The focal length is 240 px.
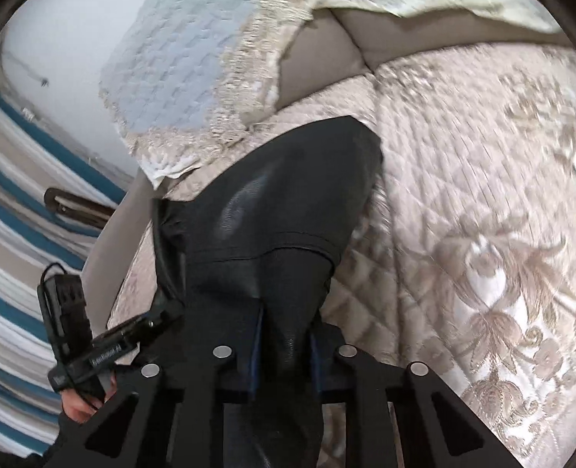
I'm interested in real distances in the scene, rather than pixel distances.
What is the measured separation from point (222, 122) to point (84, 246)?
1.31m

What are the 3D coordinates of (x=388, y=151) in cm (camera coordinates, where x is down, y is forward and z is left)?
(-8.8, 22.4, -10.7)

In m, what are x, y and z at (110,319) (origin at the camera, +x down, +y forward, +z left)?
(0.226, 0.474, 0.481)

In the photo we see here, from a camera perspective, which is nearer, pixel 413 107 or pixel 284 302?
pixel 284 302

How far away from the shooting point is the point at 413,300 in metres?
0.13

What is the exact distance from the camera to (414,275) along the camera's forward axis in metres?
0.14

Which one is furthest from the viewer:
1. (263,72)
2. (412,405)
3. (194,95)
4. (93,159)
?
(93,159)

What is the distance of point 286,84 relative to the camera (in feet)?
1.27

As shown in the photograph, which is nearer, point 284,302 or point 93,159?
point 284,302

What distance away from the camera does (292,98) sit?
418mm

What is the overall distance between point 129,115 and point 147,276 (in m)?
0.51

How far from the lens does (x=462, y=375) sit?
8.4 cm

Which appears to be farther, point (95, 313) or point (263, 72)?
point (95, 313)

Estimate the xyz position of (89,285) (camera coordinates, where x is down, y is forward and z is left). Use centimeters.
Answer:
(14.6, 50.5, 59.1)

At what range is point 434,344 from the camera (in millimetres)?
107

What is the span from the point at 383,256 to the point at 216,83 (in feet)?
1.49

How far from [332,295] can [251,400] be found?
12.4 centimetres

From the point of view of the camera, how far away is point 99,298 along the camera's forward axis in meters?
0.52

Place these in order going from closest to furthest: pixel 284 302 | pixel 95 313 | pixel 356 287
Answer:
pixel 284 302 < pixel 356 287 < pixel 95 313

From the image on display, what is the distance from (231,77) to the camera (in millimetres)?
380

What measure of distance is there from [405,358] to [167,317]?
0.686 feet

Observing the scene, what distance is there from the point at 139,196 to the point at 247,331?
0.78m

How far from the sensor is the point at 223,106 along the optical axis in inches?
16.97
